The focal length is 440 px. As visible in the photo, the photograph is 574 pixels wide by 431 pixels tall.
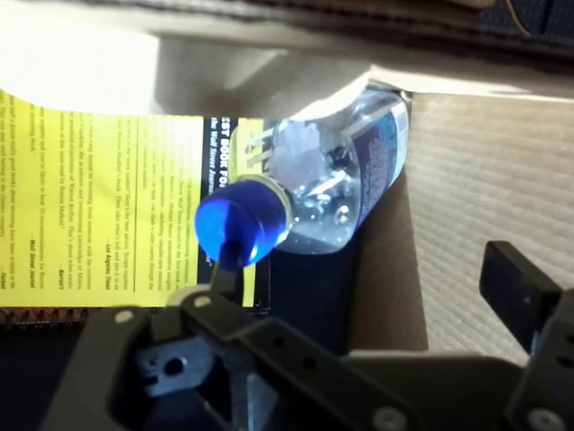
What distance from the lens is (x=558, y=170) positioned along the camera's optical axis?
18.6 centimetres

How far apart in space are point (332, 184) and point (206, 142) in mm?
85

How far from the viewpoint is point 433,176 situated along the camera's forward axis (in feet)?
0.882

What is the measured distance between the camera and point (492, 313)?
0.729ft

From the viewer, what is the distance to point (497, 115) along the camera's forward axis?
0.720ft

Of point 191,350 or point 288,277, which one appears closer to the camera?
point 191,350

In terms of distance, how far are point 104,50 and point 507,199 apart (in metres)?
0.189

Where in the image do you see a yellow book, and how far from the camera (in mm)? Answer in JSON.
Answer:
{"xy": [96, 197], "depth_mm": 243}

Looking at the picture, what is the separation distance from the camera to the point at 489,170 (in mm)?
225

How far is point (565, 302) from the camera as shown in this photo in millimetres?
117

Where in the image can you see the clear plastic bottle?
[323,192]

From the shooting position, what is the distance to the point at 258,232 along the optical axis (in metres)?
0.162

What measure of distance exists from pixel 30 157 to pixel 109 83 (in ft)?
0.493

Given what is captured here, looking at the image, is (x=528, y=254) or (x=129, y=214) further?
(x=129, y=214)

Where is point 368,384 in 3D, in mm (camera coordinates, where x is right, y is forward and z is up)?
(14, 77, -30)

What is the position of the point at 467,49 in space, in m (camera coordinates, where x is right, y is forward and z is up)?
(0.033, 0.082, 0.031)

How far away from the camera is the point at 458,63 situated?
93mm

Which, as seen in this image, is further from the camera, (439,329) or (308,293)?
(308,293)

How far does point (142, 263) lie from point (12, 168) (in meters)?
0.084
